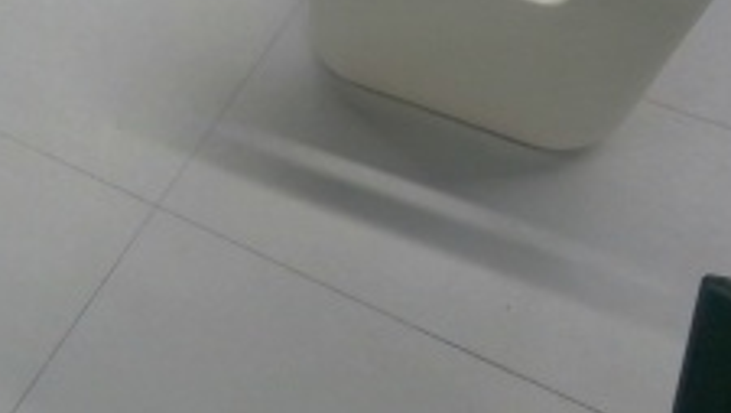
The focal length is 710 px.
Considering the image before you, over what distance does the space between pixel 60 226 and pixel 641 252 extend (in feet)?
0.500

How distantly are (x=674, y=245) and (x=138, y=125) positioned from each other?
5.82 inches

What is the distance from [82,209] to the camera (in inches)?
7.31

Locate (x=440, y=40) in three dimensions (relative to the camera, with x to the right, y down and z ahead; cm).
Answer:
(1.7, -3.9, 17.7)

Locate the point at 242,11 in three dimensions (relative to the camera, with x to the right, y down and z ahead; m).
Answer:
(-0.040, -0.062, 0.225)

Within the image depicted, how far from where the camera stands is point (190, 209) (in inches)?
7.40

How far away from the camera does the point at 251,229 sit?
18.6 cm

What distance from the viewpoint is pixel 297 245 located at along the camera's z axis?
0.185 metres

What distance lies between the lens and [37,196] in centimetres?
18.7

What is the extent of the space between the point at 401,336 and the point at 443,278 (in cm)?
1.9

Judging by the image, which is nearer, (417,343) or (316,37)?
(417,343)

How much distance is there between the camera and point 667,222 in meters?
0.196

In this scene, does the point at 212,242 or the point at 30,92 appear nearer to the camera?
the point at 212,242

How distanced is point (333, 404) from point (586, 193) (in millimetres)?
89

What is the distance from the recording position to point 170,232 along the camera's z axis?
0.604 feet

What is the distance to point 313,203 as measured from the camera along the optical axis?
19.2 cm

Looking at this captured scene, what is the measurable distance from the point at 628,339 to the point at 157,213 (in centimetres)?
12.3

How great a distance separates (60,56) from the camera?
212 millimetres

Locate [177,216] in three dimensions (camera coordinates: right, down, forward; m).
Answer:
(-0.051, 0.003, 0.187)

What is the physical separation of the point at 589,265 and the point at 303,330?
0.244ft

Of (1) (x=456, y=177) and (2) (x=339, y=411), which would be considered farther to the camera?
(1) (x=456, y=177)
